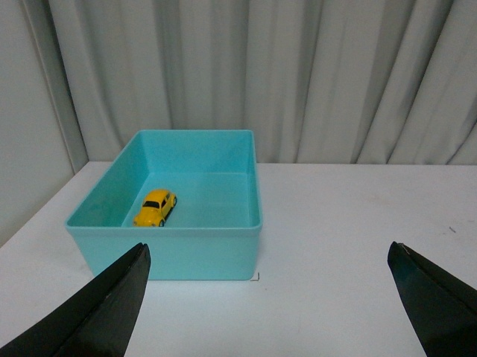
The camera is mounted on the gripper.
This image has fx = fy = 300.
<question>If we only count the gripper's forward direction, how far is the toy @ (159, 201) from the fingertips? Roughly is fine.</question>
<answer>About 33 cm.</answer>
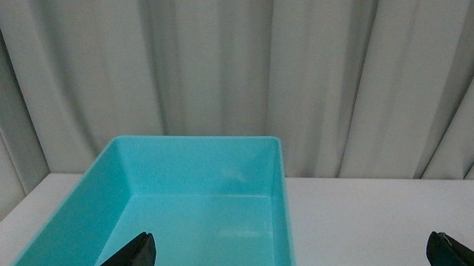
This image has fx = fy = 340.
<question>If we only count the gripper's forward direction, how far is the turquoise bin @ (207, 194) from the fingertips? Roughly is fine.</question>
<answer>About 36 cm.</answer>
